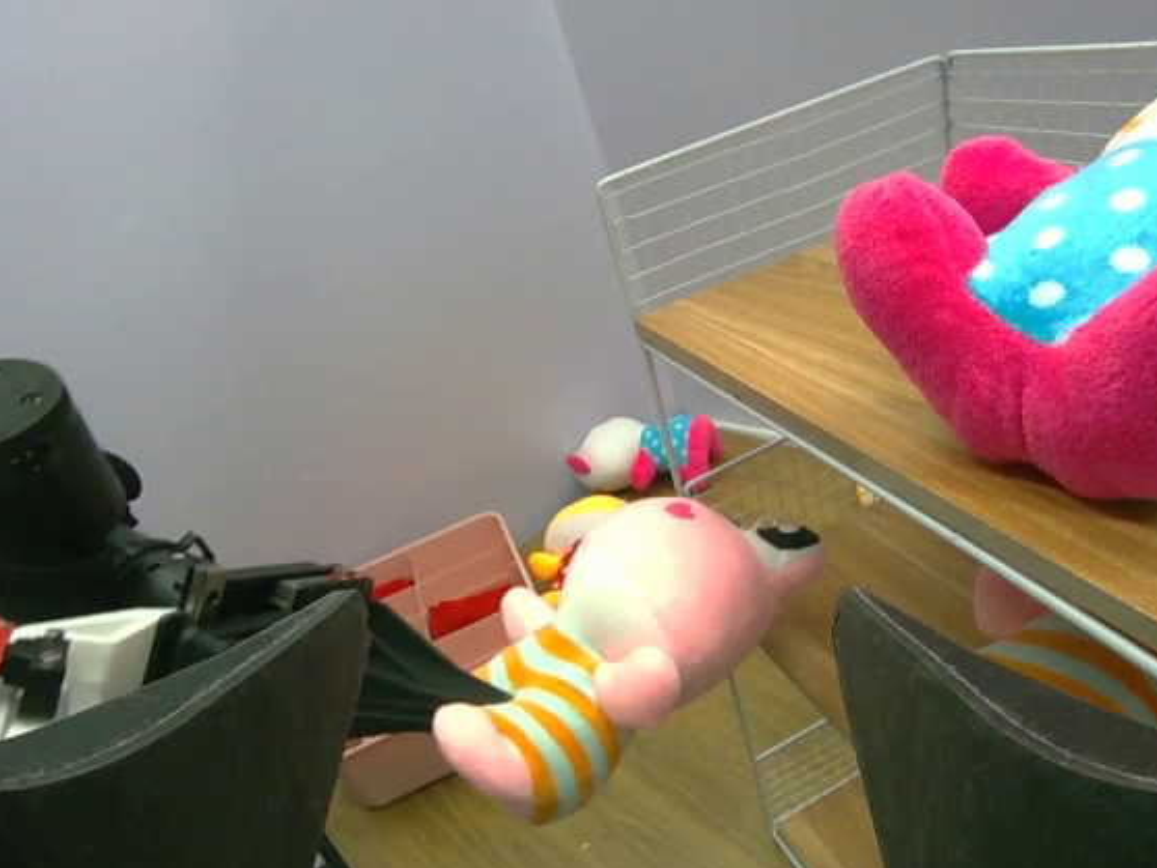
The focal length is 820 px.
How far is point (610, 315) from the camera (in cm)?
113.0
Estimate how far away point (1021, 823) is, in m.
0.08
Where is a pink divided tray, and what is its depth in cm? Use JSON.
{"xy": [469, 558], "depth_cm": 95.3}
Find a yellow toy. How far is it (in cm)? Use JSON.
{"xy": [556, 539], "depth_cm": 91.9}
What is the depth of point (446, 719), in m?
0.31
